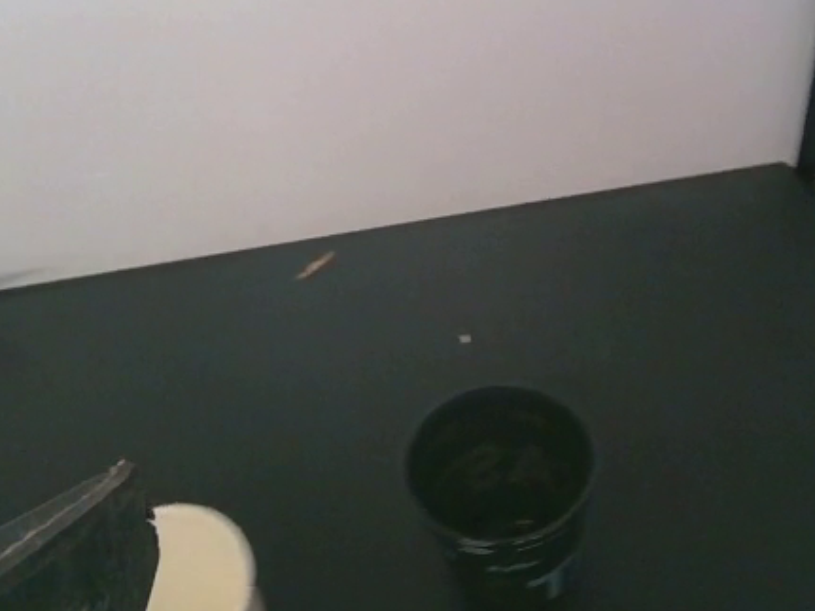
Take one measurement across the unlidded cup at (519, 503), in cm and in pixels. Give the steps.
Physical size: about 10.4 cm
Opposite edges: (465, 394), (564, 591)
Size in pixels = sqrt((564 - 465)^2 + (591 - 394)^2) = 220 px
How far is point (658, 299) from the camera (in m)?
0.55
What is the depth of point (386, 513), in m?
0.43
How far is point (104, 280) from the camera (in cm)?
64.3
